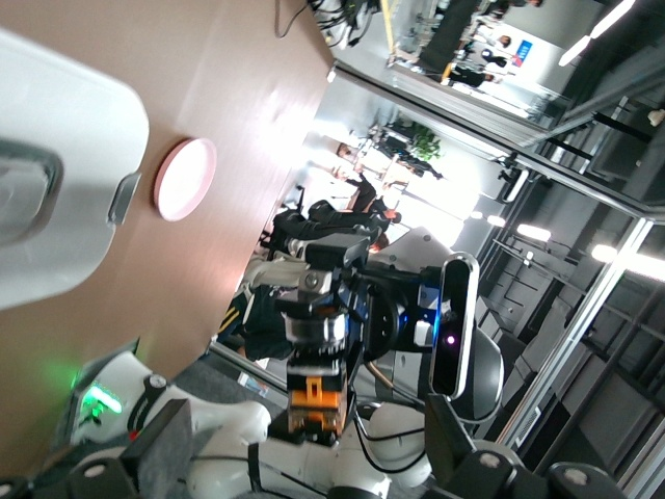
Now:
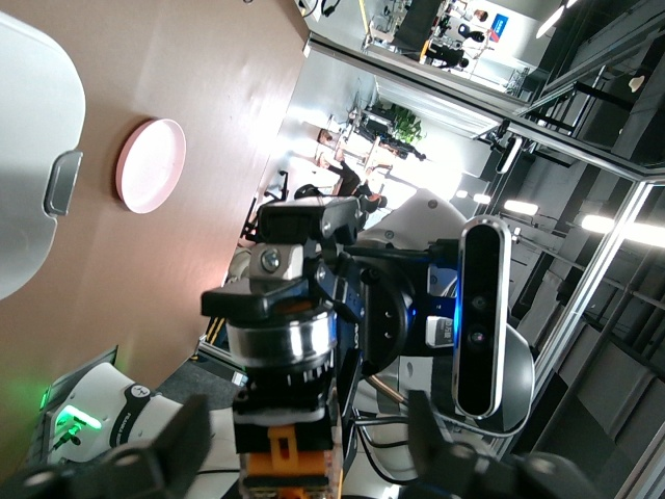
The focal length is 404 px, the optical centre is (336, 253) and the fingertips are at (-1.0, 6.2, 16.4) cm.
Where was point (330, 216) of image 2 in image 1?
[350, 252]
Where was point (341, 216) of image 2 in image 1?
[357, 251]
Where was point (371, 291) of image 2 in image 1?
[374, 301]
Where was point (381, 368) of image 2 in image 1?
[377, 357]
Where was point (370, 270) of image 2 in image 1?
[375, 286]
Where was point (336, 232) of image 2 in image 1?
[353, 262]
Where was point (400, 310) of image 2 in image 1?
[394, 316]
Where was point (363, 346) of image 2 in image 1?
[365, 340]
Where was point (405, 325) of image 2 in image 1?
[397, 328]
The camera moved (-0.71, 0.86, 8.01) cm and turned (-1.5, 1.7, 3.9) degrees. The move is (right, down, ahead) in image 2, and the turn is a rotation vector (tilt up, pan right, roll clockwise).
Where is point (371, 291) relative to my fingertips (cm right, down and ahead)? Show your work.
Same point in image 1: (374, 301)
Lens distortion: small
Corrected for the turn = (374, 301) rotated by (1.5, -1.7, -3.9) degrees = (365, 288)
Parallax in x = 365 - 371 = -6 px, too small to triangulate
Estimated depth ≈ 24.0 cm
Right of the camera = (x - centre x) · depth / focal length = (371 - 336) · 24.0 / 404 = 2.1 cm
Down from the camera = (y - centre y) · depth / focal length = (291 - 253) · 24.0 / 404 = 2.3 cm
From the fingertips = (right, down, depth) - fingertips = (2.1, 2.3, 24.0) - (-1.0, 6.2, 16.4) = (3.1, -3.9, 7.6) cm
Would closing now pinch that exact spot? no
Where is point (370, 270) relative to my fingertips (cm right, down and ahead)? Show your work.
Same point in image 1: (375, 286)
Lens distortion: small
Corrected for the turn = (375, 286) rotated by (1.5, -1.7, -3.9) degrees = (365, 273)
Parallax in x = 365 - 370 = -5 px, too small to triangulate
Estimated depth ≈ 23.9 cm
Right of the camera = (x - centre x) · depth / focal length = (370 - 336) · 23.9 / 404 = 2.0 cm
Down from the camera = (y - centre y) · depth / focal length = (270 - 253) · 23.9 / 404 = 1.0 cm
From the fingertips = (right, down, depth) - fingertips = (2.0, 1.0, 23.9) - (-1.0, 6.2, 16.4) = (3.0, -5.2, 7.5) cm
Would closing now pinch that exact spot? no
